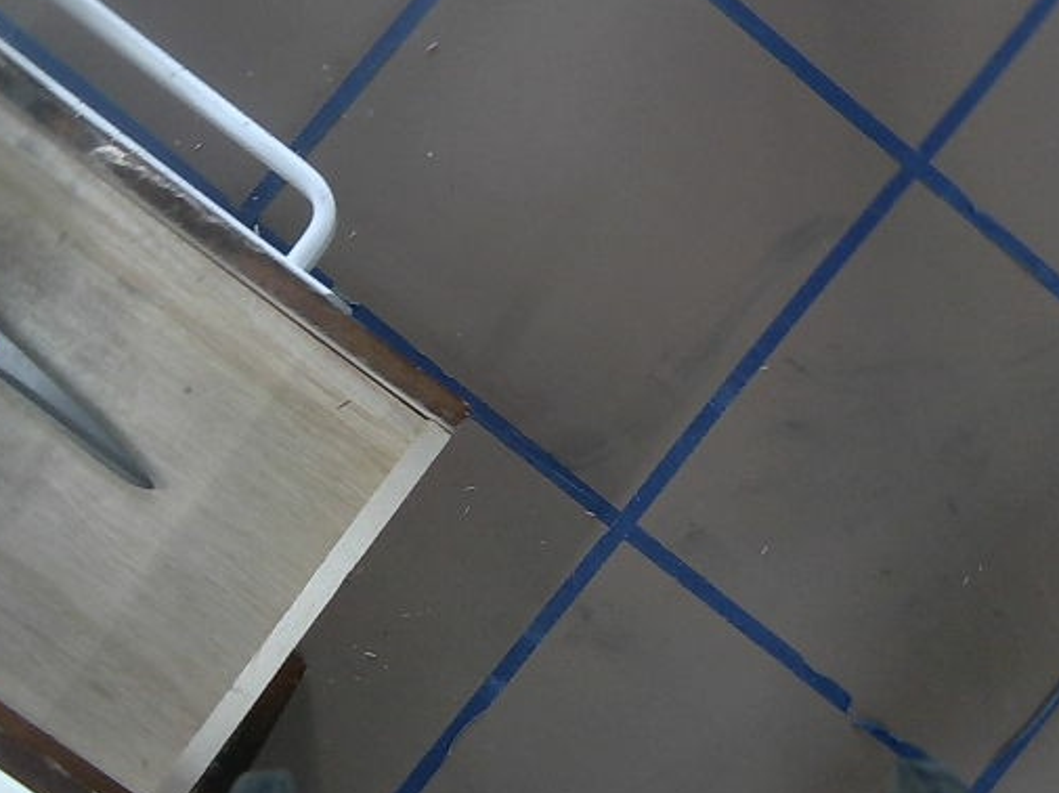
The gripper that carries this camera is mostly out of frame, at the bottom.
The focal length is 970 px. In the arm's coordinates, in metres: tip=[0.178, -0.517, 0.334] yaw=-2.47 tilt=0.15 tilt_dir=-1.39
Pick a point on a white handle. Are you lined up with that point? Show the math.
White handle: pixel (258, 143)
Going straight down, the gripper lands at: (497, 570)
Gap right in the image ≈ -0.085 m
Gap up in the image ≈ 0.166 m
Image right, in the arm's axes = (cos(yaw), sin(yaw)) = (cos(-2.47), sin(-2.47)) = (-0.783, -0.622)
Image up, in the arm's axes = (-sin(yaw), cos(yaw)) = (0.622, -0.783)
Move = gap right * image right + gap up * image up = -0.085 * (-0.783, -0.622) + 0.166 * (0.622, -0.783) = (0.170, -0.077) m
Target = tip + move = (0.178, -0.517) + (0.170, -0.077) = (0.348, -0.594) m
Distance to move = sqrt(0.170^2 + (-0.077)^2) = 0.187 m
Lined up (within 0.02 m)? 0.187 >= 0.02, so no
